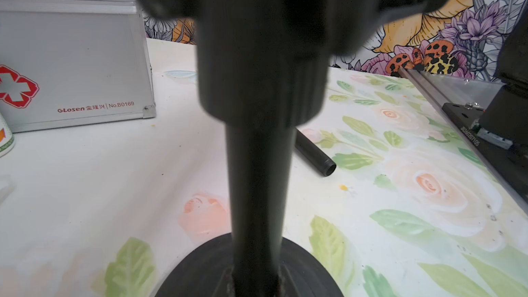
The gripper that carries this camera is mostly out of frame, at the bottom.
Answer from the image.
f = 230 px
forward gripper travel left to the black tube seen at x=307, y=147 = 16.4 cm
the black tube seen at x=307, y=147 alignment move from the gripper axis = 5.4 cm right, 2.3 cm down
